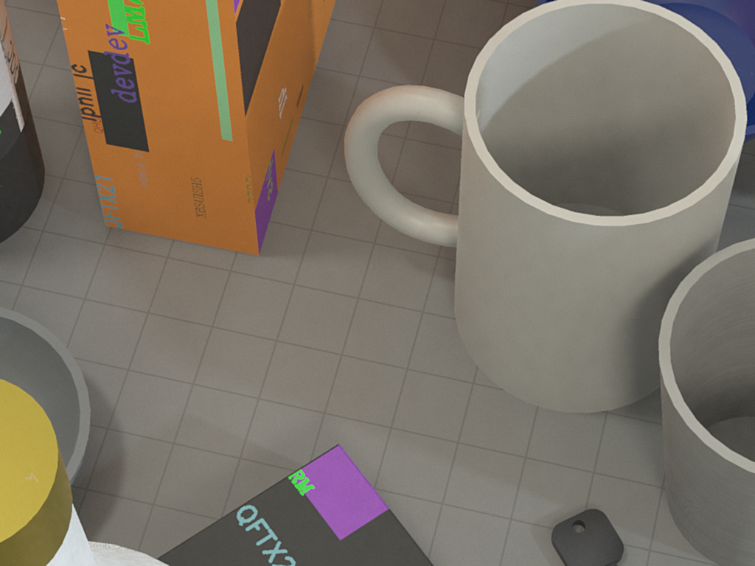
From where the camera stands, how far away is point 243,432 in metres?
0.659

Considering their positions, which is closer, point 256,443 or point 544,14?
point 544,14

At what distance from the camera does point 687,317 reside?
59.3cm

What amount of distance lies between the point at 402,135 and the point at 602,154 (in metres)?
0.076

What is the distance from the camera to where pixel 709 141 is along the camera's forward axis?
24.49 inches

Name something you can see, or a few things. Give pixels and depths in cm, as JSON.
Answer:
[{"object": "mug", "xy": [582, 147], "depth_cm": 66.8}]

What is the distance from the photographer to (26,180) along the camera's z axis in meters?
0.684

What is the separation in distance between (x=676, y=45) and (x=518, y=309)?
0.287ft

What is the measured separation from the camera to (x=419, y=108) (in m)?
0.607

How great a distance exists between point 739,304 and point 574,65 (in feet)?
0.281

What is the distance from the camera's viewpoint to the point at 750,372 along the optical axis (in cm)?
63.8

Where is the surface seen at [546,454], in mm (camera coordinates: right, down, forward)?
(51, 52, 654)

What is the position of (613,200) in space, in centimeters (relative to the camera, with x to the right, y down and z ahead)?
(7.6, -2.7, 68.9)

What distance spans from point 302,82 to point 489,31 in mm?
72

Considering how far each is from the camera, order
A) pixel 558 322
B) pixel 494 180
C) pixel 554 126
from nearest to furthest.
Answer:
1. pixel 494 180
2. pixel 558 322
3. pixel 554 126

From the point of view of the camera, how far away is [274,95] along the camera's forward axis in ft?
2.174

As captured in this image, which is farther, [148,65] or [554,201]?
[554,201]

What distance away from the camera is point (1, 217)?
2.241ft
